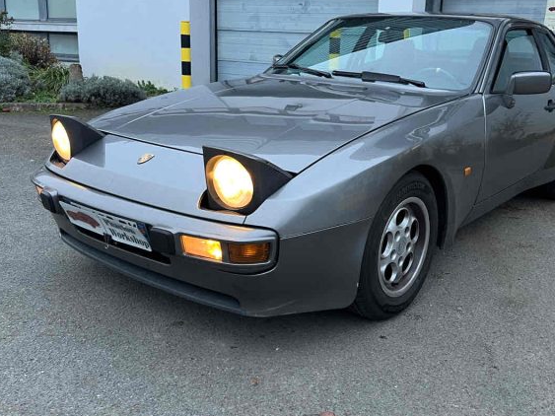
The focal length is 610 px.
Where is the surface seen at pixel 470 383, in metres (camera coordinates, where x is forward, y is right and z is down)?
(2.27, 0.73, 0.66)

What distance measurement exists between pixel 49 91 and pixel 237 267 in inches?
331

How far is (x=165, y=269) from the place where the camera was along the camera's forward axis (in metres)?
2.41

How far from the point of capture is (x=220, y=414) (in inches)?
83.4

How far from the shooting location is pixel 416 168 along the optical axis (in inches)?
104

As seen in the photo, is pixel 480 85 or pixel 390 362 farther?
pixel 480 85

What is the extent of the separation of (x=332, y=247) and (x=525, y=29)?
253 cm

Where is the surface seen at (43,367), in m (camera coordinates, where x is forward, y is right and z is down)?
(2.39, -0.88, 0.60)

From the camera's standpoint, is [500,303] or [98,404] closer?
[98,404]

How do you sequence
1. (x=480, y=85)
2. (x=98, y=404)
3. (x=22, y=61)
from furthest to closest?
(x=22, y=61), (x=480, y=85), (x=98, y=404)

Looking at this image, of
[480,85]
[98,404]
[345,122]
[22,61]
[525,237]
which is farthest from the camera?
[22,61]

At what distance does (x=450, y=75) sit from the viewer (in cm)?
327

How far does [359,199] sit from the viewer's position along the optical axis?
2297 mm

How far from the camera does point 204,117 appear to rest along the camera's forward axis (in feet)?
9.38

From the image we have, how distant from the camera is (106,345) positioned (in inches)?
99.9

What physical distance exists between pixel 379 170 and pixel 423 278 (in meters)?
0.78

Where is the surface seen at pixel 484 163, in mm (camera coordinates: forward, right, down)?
(3142, 1093, -237)

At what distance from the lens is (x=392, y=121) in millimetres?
2622

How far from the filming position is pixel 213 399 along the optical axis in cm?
220

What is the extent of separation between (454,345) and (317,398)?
0.70 metres

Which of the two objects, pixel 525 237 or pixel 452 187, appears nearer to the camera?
pixel 452 187

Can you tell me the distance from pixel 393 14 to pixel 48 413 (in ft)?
9.78

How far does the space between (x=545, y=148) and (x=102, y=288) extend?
2.84 meters
